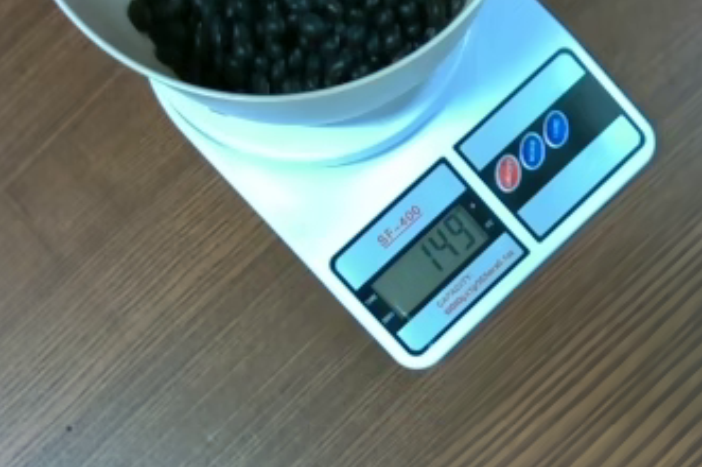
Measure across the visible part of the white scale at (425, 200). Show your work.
Physical size ≈ 15.0 cm
Edges: (282, 236), (535, 1)
Size in the image = √((535 - 282)² + (236 - 1)²) = 345 px
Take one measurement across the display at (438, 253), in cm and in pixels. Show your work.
Physical size ≈ 5.2 cm
Edges: (386, 302), (474, 220)
Size in the image = √((474 - 386)² + (302 - 220)²) = 120 px
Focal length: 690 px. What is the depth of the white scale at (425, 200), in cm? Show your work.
Distance = focal length · physical size / size in the image = 690 · 15.0 / 345 = 30.0 cm
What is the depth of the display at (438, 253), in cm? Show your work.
Distance = focal length · physical size / size in the image = 690 · 5.2 / 120 = 29.9 cm
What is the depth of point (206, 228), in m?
0.311
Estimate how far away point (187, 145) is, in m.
0.314
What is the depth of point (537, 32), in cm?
29.8
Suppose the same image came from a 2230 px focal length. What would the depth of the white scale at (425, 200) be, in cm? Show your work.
Distance = focal length · physical size / size in the image = 2230 · 15.0 / 345 = 97.0 cm
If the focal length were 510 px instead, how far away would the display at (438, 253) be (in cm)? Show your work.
Distance = focal length · physical size / size in the image = 510 · 5.2 / 120 = 22.1 cm
